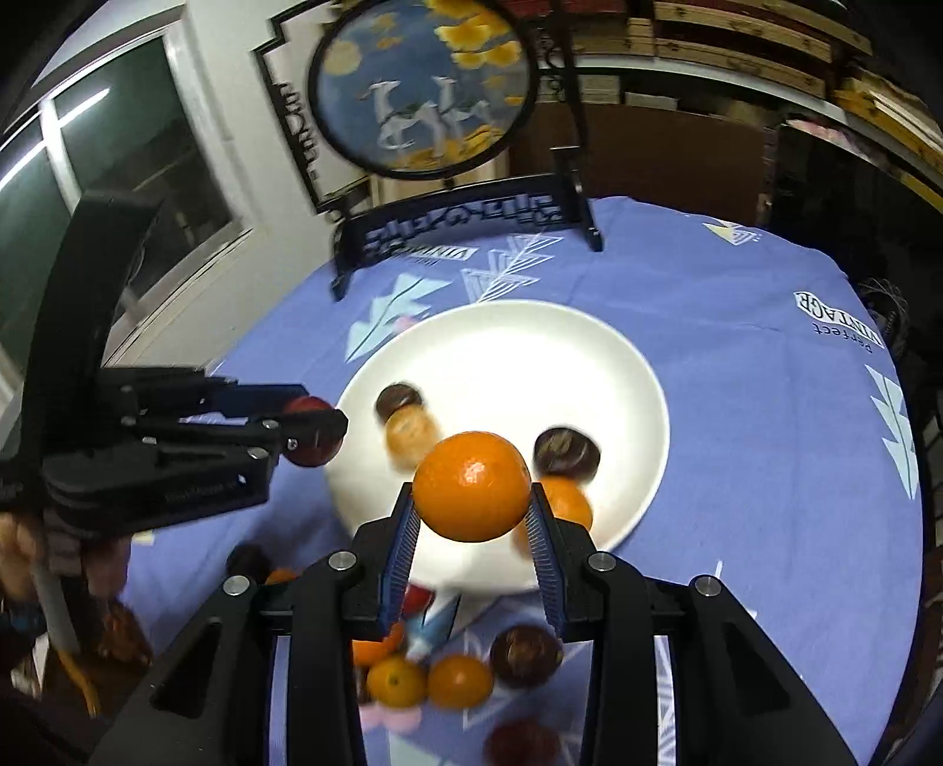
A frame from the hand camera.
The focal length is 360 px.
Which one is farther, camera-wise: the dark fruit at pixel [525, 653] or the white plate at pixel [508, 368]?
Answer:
white plate
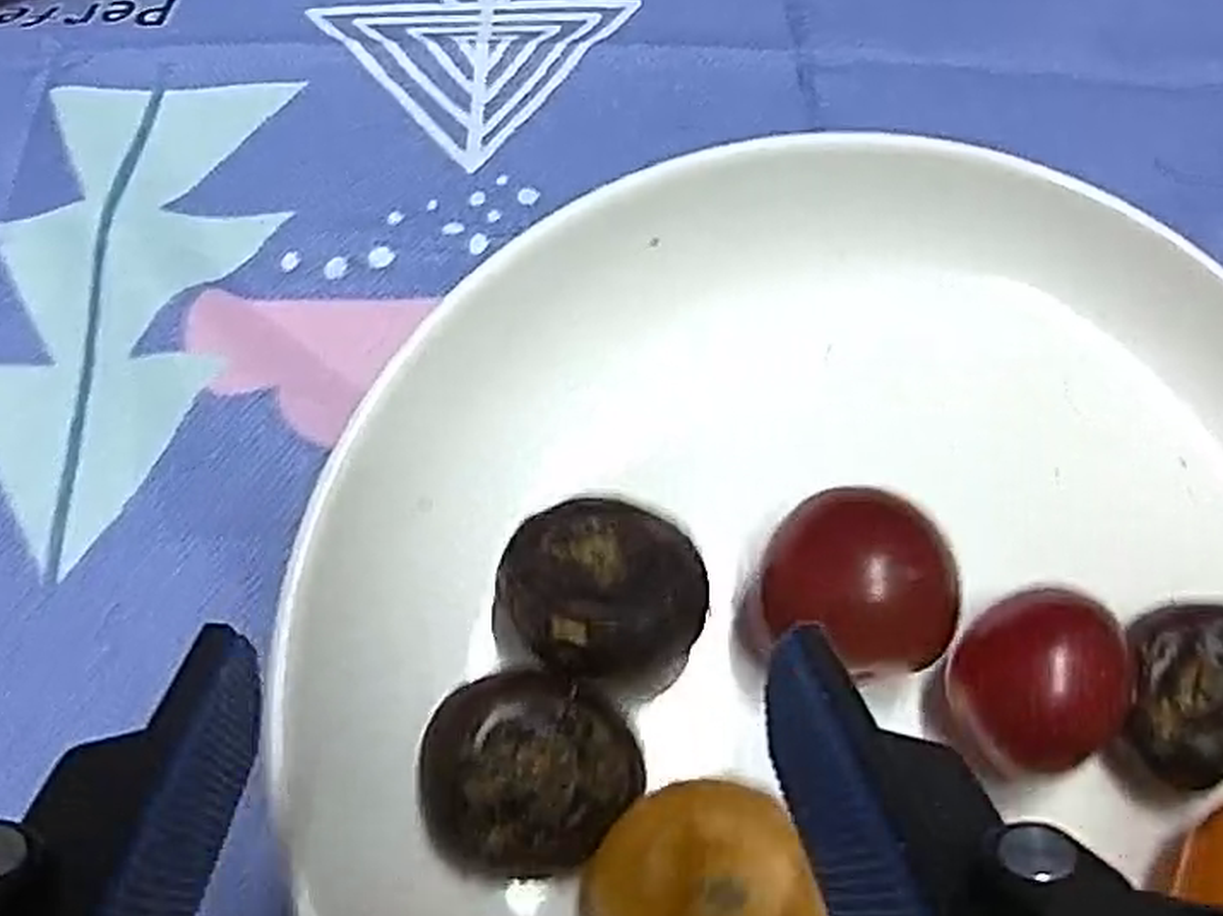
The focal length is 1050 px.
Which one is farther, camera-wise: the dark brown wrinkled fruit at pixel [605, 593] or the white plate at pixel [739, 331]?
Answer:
white plate
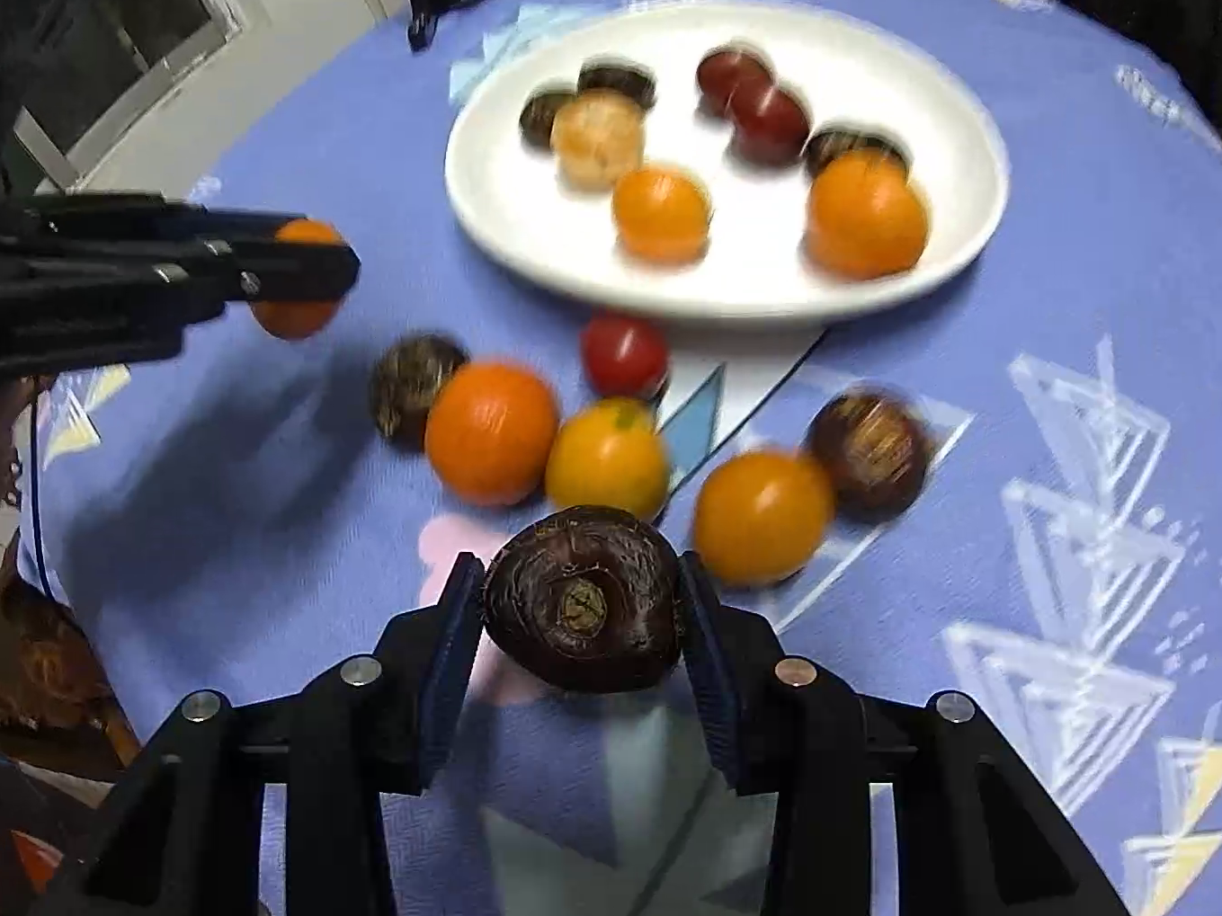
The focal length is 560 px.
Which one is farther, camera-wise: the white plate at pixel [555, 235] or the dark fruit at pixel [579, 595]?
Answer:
white plate
